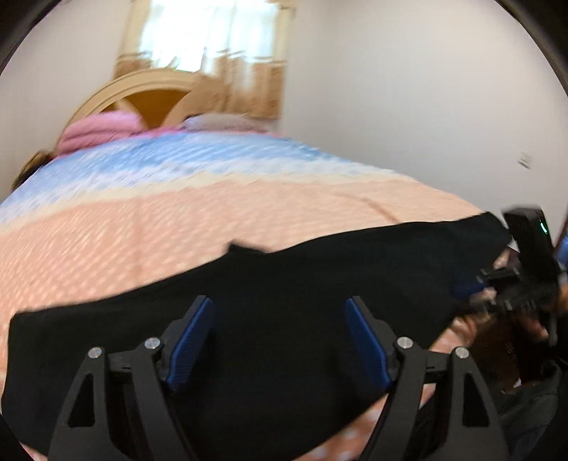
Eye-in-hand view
Distance from the black pants at pixel (x=284, y=284) to the wooden headboard at pixel (x=156, y=92), in centimeters? Roughly is fine. -> 182
What's nearer the camera in this picture, the black pants at pixel (x=284, y=284) or the wooden headboard at pixel (x=156, y=92)? -> black pants
Tell me which of the spot at (x=358, y=151) and the spot at (x=209, y=279) is more distant from the lens. -> spot at (x=358, y=151)
Say whether the spot at (x=265, y=366) is located less than 20 cm from the camera that shot this. Reply YES or NO. -> YES
